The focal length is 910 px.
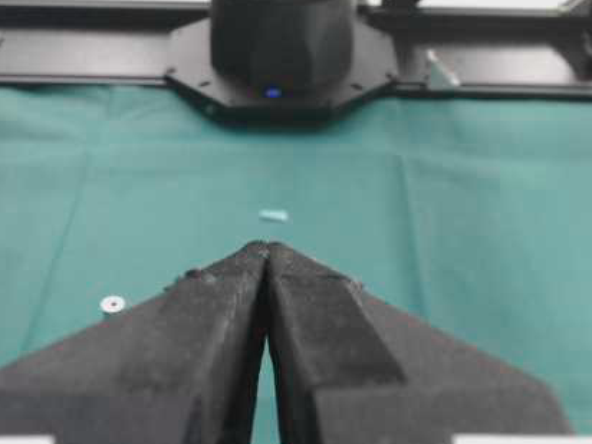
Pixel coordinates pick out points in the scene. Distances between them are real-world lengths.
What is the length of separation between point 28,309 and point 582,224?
372 mm

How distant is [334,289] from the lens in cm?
9.8

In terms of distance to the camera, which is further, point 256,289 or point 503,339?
point 503,339

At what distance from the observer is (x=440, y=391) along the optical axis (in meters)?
0.064

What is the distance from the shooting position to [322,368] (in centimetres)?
7.0

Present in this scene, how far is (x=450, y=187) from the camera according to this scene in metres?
0.663

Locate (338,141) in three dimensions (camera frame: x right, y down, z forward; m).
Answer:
(0.032, -0.062, 0.704)

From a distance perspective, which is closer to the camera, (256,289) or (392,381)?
(392,381)

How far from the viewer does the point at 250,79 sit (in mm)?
741

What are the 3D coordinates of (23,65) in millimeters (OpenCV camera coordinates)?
(-235, -135, 779)

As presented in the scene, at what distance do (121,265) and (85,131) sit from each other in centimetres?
16.4

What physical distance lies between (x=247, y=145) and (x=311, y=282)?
598mm

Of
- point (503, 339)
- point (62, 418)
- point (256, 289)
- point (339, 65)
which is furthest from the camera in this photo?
point (339, 65)

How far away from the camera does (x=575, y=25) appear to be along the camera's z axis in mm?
919

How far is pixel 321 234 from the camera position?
607 millimetres

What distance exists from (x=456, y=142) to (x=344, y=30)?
13.2cm

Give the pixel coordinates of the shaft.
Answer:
(111, 305)

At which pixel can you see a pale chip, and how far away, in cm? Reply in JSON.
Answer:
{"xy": [273, 214], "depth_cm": 62.1}

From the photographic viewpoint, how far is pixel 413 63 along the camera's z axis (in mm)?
825
